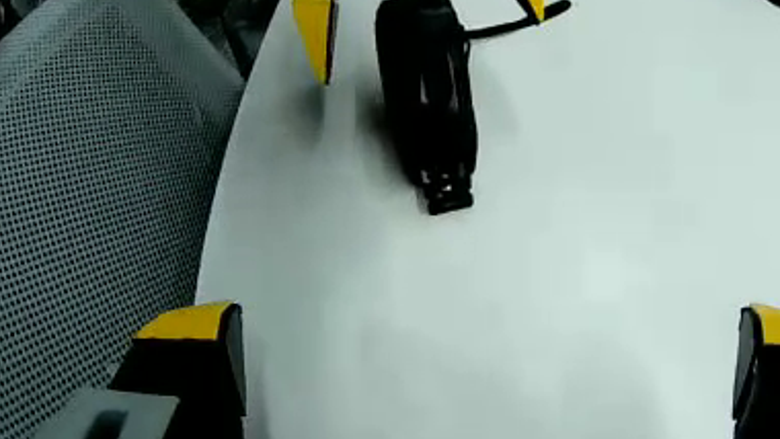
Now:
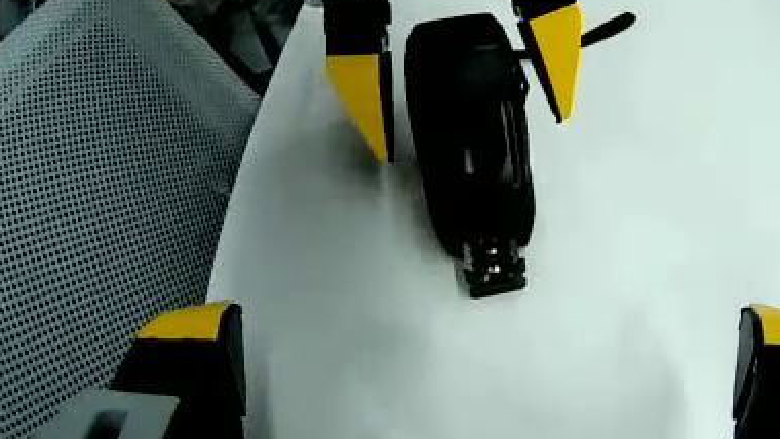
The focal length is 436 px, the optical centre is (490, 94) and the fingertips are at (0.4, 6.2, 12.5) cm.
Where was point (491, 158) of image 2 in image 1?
[441, 92]
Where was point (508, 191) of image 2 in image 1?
[455, 121]
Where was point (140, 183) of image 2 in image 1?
[142, 161]
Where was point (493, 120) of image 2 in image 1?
[443, 64]
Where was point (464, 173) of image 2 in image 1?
[420, 103]
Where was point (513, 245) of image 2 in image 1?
[461, 168]
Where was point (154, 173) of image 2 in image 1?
[151, 155]
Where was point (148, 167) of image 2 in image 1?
[146, 149]
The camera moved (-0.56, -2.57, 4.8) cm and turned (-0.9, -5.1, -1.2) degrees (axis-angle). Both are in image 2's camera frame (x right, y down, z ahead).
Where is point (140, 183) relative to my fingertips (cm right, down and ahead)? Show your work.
In image 1: (142, 161)
Lens distortion: large, but it mostly cancels out here
Corrected for the turn = (142, 161) rotated by (0.9, 5.1, 1.2) degrees = (201, 144)
Shift in x = 201 - 140 = 61 px
Pixels from centre = 201 - 490 = -289 px
Depth = (focal length × move right - pixels from centre × move ahead) / shift = (436 × (-0.56) - (-289) × 4.8) / 61 = (-244.16 - (-1387.2)) / 61 = 1143.04 / 61 = 18.7 cm
Right of the camera ≈ -20.1 cm
Down from the camera ≈ 5.1 cm
Offset = (right, down, depth) - fingertips = (-20.1, 5.1, 18.7) - (0.4, 6.2, 12.5) = (-20.5, -1.1, 6.2) cm
Would the fingertips close on that exact spot? no
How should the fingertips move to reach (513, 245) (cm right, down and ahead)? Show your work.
In image 1: (461, 168)
Lens distortion: too large to triangulate
Depth by eye ≈ 17.7 cm
Right of the camera ≈ 1.0 cm
Down from the camera ≈ 6.4 cm
Offset = (right, down, depth) - fingertips = (1.0, 6.4, 17.7) - (0.4, 6.2, 12.5) = (0.6, 0.2, 5.2) cm
Would the fingertips close on that exact spot? no
